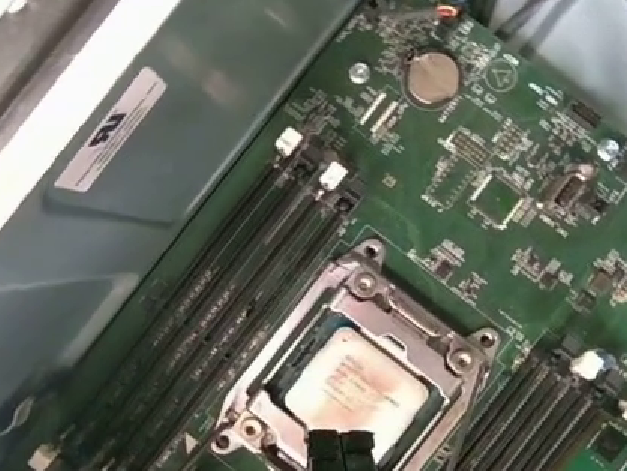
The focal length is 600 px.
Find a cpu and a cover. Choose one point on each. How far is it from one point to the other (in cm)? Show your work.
Cpu: at (350, 387), depth ≈ 22.1 cm
Cover: at (420, 320), depth ≈ 22.3 cm
Difference in the image plane ≈ 3.6 cm
Depth difference = 22.3 - 22.1 = 0.2 cm
Distance = √(difference in the image plane² + depth difference²) = √(3.6² + 0.2²) = 3.6 cm
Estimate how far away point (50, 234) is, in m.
0.132
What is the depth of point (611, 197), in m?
0.230
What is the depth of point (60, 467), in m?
0.215
